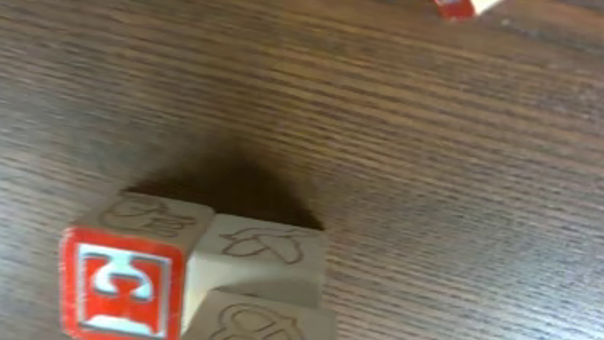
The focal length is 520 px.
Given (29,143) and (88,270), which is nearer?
(88,270)

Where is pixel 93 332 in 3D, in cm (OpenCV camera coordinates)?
(-5.1, 4.0, 11.8)

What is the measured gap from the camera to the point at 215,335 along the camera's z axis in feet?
0.315

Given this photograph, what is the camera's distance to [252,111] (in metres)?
0.135

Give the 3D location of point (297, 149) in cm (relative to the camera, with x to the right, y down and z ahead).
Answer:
(-0.2, -0.5, 13.6)

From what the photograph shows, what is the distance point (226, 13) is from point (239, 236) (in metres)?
0.055

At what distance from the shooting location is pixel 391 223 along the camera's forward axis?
0.140m

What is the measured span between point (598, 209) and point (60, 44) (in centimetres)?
14.2

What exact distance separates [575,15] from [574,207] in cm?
4.5

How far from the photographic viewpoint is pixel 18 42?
0.134 meters

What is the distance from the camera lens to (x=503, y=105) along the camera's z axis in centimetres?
13.2

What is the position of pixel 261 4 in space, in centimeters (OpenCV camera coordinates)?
(-1.0, -4.0, 12.9)

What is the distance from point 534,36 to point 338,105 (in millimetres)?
45

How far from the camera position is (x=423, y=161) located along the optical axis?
0.135 meters

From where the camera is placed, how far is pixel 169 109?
0.446 ft

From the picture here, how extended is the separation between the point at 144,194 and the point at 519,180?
9.7 cm

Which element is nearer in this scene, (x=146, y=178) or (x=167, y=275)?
(x=167, y=275)

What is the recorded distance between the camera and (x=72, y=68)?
13.5 cm

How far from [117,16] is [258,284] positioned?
77 mm

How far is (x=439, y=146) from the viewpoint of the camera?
0.134 m
